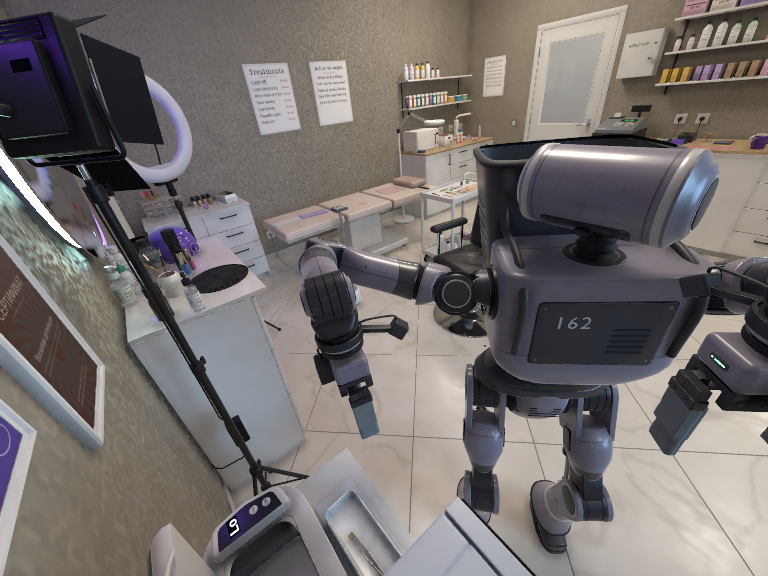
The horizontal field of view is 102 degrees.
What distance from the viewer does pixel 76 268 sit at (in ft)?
3.035

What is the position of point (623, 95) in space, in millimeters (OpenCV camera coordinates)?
(2524, -2029, 3273)

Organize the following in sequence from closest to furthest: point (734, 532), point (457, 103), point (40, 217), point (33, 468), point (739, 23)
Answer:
point (33, 468)
point (40, 217)
point (734, 532)
point (739, 23)
point (457, 103)

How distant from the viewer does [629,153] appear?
1.422 ft

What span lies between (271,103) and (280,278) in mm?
1746

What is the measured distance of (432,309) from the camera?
100.99 inches

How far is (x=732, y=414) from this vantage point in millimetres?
1574

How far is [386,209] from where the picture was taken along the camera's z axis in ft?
10.608

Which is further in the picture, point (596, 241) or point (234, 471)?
point (234, 471)

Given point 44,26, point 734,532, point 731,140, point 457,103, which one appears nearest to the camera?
point 44,26

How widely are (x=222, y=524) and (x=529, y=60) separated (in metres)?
5.045

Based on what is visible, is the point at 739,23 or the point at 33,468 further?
the point at 739,23

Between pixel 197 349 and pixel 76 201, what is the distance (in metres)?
0.678

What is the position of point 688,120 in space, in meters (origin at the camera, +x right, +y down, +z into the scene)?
(2.919, -1.606, 2.977)

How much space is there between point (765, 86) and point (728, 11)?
0.680 m

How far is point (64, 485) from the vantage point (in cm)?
43.1

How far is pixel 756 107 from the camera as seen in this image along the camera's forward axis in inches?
103.88

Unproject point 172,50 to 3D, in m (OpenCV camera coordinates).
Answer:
(-1.721, -1.932, 2.527)

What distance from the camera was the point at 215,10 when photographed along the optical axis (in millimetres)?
2598

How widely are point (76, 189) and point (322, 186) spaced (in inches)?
107.21

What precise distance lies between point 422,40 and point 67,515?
4.919 metres

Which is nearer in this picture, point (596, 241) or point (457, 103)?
point (596, 241)

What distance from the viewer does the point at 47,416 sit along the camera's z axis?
46.7 cm
